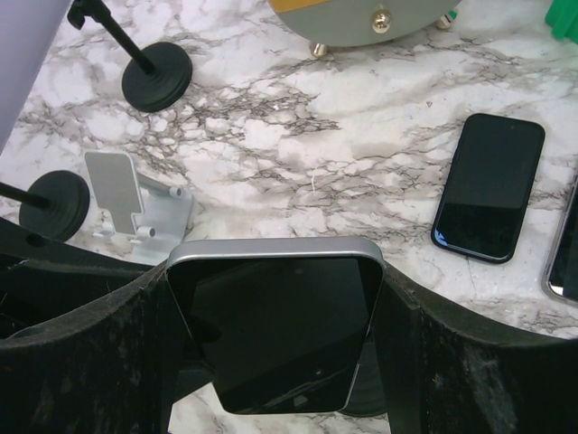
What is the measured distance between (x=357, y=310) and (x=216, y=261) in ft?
0.180

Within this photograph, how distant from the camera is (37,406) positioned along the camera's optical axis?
6.0 cm

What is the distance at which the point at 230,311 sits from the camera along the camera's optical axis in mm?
126

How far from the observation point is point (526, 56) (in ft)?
1.266

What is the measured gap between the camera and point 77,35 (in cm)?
60.9

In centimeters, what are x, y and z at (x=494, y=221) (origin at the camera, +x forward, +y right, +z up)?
(34.0, 19.6, -0.2)

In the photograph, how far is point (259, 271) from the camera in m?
0.111

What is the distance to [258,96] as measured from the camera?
0.468m

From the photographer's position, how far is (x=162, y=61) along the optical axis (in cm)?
50.9

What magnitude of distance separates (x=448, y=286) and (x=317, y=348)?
0.244 meters

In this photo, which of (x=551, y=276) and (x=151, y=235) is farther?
(x=151, y=235)

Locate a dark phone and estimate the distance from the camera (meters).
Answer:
(488,185), 0.350 meters

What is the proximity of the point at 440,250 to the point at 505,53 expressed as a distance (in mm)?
239

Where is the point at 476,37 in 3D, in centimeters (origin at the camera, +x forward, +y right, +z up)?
(40.8, 21.5, 21.2)

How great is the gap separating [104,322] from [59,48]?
28.43 inches

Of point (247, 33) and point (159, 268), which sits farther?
point (247, 33)

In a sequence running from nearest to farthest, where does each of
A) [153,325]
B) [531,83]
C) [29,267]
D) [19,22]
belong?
[153,325] → [29,267] → [531,83] → [19,22]

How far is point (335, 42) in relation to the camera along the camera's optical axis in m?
0.417

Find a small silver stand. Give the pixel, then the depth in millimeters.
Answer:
(136, 203), 363 millimeters
